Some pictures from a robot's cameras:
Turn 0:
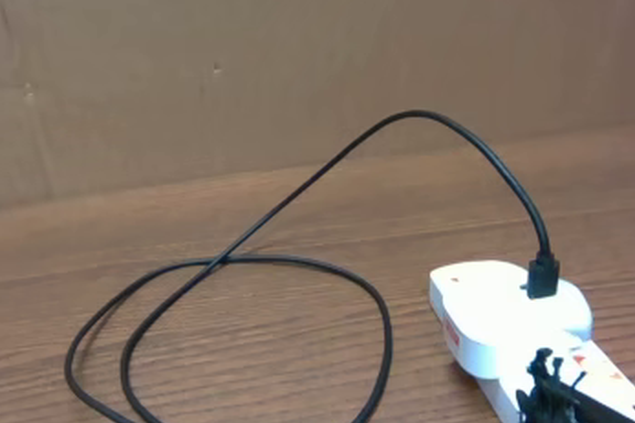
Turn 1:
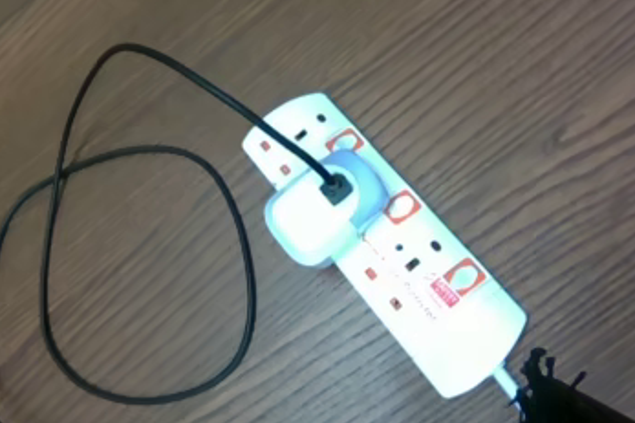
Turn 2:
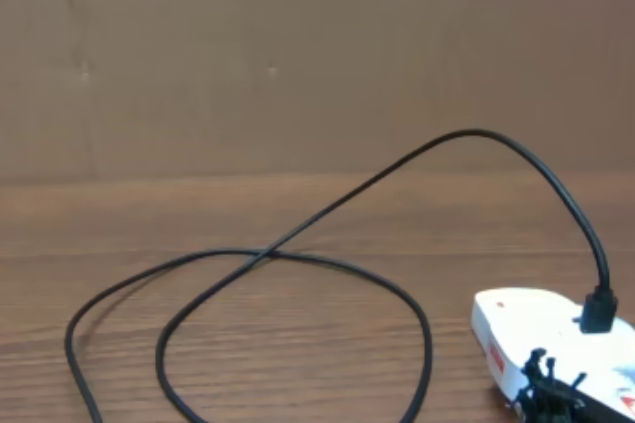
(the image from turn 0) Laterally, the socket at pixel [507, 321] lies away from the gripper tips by 13.4 cm right.
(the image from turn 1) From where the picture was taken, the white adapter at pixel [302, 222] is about 34.6 cm away.
